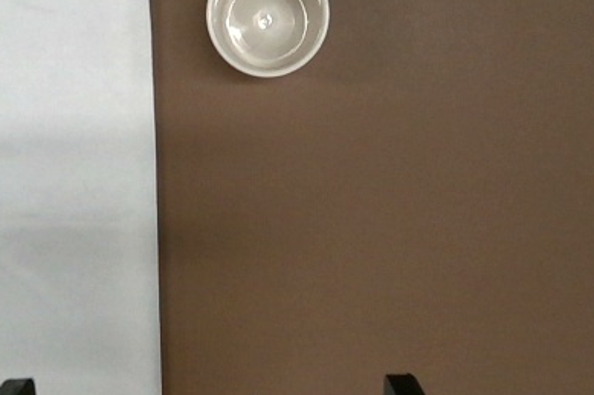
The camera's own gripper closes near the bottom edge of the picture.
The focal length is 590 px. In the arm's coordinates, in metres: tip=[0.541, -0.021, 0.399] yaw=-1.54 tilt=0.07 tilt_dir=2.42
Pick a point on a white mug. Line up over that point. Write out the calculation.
White mug: at (269, 0)
Going straight down, the gripper lands at: (254, 163)
Gap right in the picture ≈ 0.016 m
Gap up in the picture ≈ 0.149 m
Picture right, in the arm's axes = (cos(yaw), sin(yaw)) = (cos(-1.54), sin(-1.54)) = (0.031, -1.000)
Picture up, in the arm's axes = (-sin(yaw), cos(yaw)) = (1.000, 0.031)
Move = gap right * picture right + gap up * picture up = 0.016 * (0.031, -1.000) + 0.149 * (1.000, 0.031) = (0.149, -0.011) m
New position = tip + move = (0.541, -0.021) + (0.149, -0.011) = (0.690, -0.032) m
Distance to move = sqrt(0.149^2 + (-0.011)^2) = 0.149 m
Lined up already (within 0.02 m)? 0.149 >= 0.02, so no
